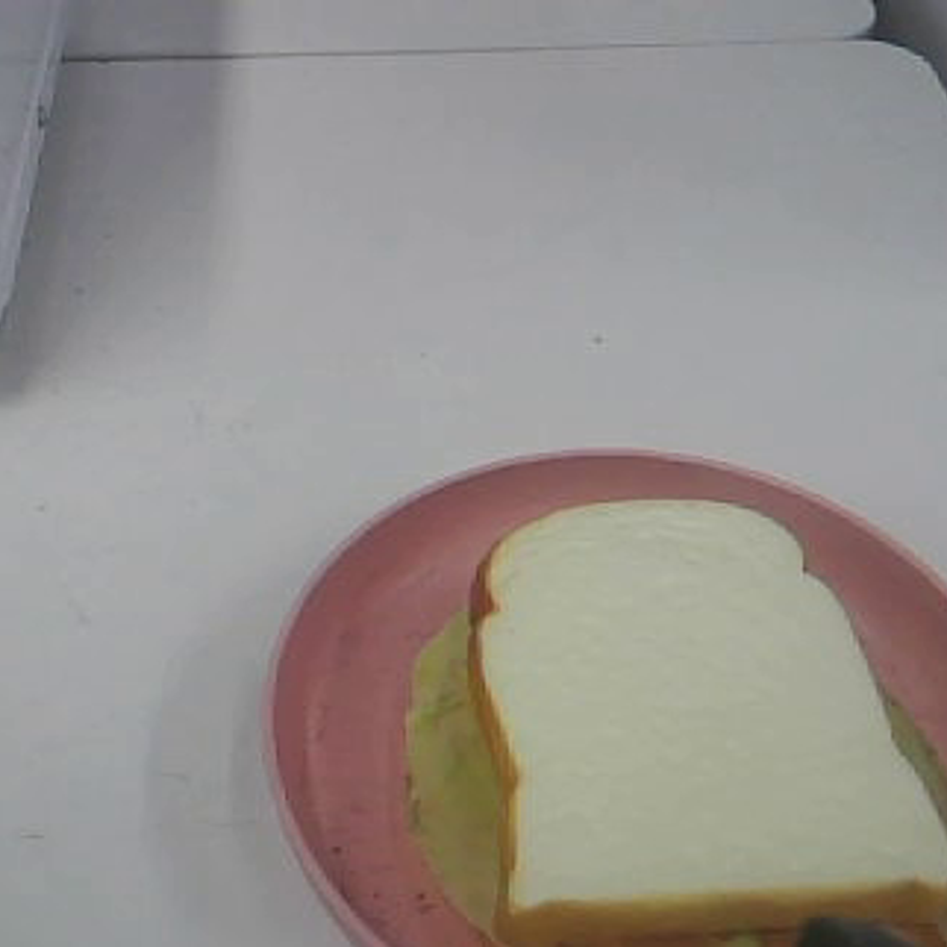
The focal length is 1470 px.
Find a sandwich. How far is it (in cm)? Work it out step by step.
Location: (666, 766)
Endpoints: (449, 893), (875, 679)
Size in pixels = sqrt((875 - 449)^2 + (893 - 679)^2) = 477 px
True size ≈ 12.4 cm
Depth = focal length * true size / size in pixels = 1470 * 12.4 / 477 = 38.2 cm
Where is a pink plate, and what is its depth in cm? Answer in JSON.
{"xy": [392, 586], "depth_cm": 45.3}
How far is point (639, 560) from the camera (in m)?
0.41
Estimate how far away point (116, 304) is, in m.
0.57
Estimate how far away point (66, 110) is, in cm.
65.9
